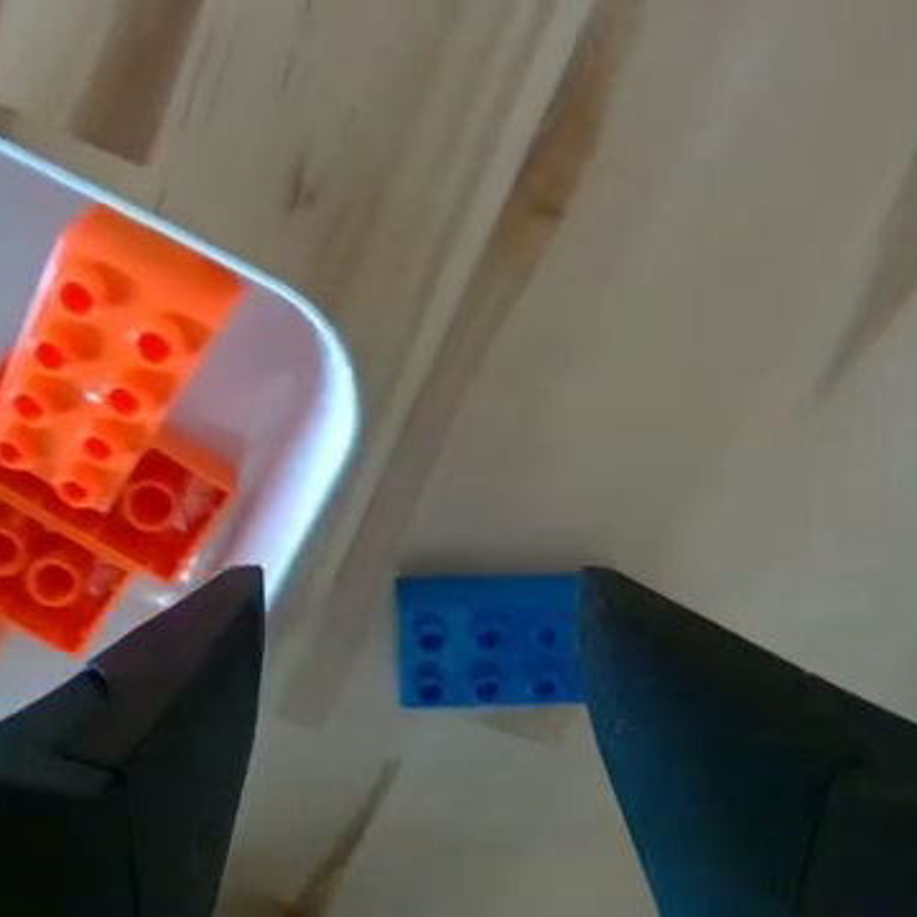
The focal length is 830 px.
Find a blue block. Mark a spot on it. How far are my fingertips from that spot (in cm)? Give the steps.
Where the fingertips would meet: pixel (434, 611), depth ≈ 11.0 cm
Blue block: pixel (487, 635), depth ≈ 22.5 cm
Forward = object depth - fingertip depth = 22.5 - 11.0 = 11.5 cm
Right of the fingertips ≈ 2.5 cm
Down from the fingertips ≈ 2.7 cm
Distance = √(forward² + right² + down²) = √(11.5² + 2.5² + 2.7²) = 12.1 cm
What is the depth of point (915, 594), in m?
0.248
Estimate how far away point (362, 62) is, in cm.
20.0
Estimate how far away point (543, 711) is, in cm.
25.6
